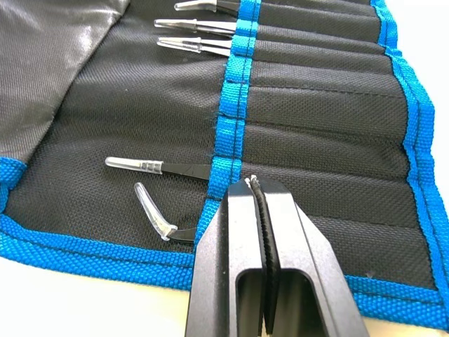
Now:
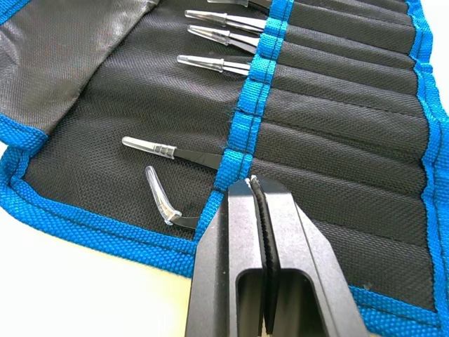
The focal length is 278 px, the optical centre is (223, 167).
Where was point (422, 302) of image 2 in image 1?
[423, 282]
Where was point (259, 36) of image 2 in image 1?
[232, 37]
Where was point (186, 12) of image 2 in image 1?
[156, 22]
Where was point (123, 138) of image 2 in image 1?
[107, 159]
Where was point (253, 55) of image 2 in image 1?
[228, 56]
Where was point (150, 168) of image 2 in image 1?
[139, 184]
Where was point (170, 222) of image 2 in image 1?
[167, 237]
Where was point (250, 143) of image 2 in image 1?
[237, 148]
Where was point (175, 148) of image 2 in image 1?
[161, 163]
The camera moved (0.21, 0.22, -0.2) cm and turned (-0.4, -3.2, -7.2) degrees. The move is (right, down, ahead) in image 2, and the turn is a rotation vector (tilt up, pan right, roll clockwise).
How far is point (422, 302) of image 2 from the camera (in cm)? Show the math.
Same point in image 1: (423, 282)
Lens distortion: too large to triangulate
Depth ≈ 9.4 cm
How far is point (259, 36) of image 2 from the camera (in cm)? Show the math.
Same point in image 1: (232, 37)
Lens distortion: small
With the camera's turn undone = (232, 37) rotated by (0.4, 3.2, 7.2) degrees = (264, 37)
Disparity in x = 264 - 259 = 5 px, too small to triangulate
Depth ≈ 15.6 cm
